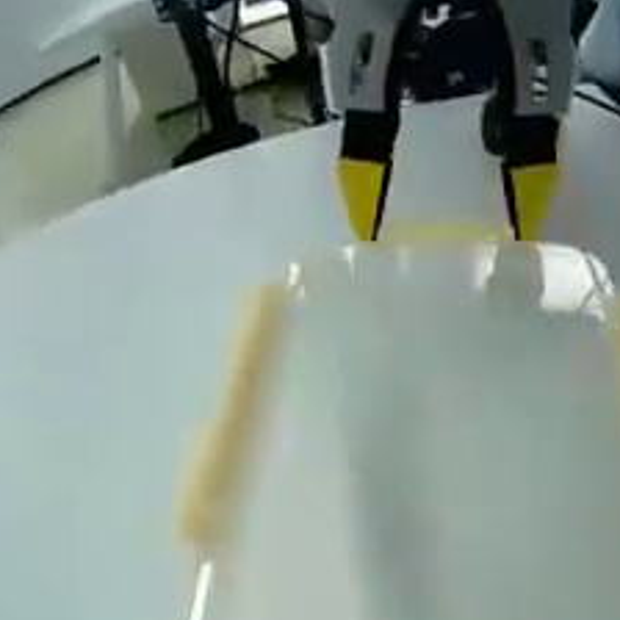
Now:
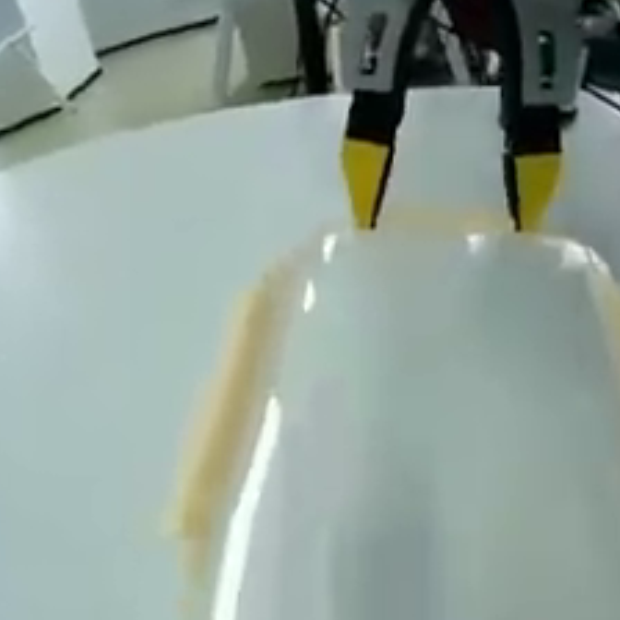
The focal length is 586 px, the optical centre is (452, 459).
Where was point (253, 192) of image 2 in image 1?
[185, 313]
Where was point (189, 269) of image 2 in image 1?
[134, 454]
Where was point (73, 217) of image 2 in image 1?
out of view
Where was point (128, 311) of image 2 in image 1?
[75, 531]
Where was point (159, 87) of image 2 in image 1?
[54, 140]
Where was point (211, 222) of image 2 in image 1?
[143, 371]
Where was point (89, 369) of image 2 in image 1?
out of view
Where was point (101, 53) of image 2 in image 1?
out of view
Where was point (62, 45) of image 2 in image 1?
out of view
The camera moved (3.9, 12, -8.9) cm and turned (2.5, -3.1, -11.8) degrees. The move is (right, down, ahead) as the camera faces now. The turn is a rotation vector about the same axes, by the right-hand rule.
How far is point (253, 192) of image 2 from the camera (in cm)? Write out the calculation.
Match in image 1: (185, 313)
Lens distortion: too large to triangulate
Depth: about 45.5 cm
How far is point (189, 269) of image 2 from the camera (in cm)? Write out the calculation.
Match in image 1: (134, 454)
Lens distortion: too large to triangulate
Depth: about 40.0 cm
